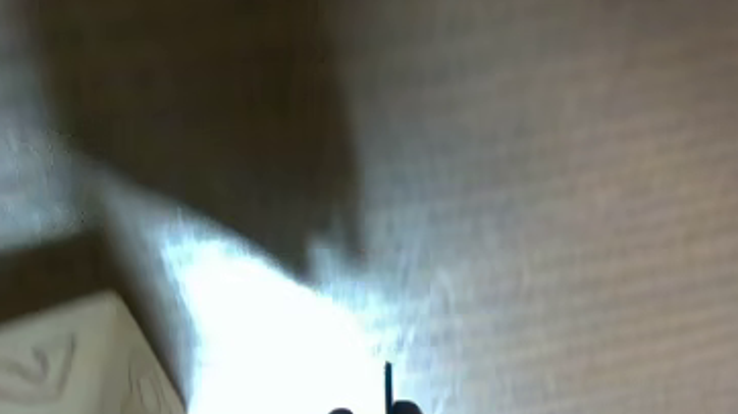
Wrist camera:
- How far is it from the spot at pixel (712, 125) over to the spot at pixel (508, 96)?
Options: 2.5 cm | 1.6 cm | 3.8 cm
- 3.8 cm
- Range to the spot at pixel (211, 119)?
Options: 9.5 cm | 4.3 cm
- 9.5 cm
- The spot at pixel (78, 280) and the spot at pixel (681, 400): which of them is farther from the lens?
Options: the spot at pixel (78, 280) | the spot at pixel (681, 400)
- the spot at pixel (681, 400)
- depth check: the spot at pixel (51, 56) beyond the spot at pixel (370, 276)?
Options: No | Yes
- No
- Camera distance of the spot at pixel (508, 96)?
Options: 30.2 cm | 51.9 cm | 10.2 cm | 17.5 cm
- 10.2 cm
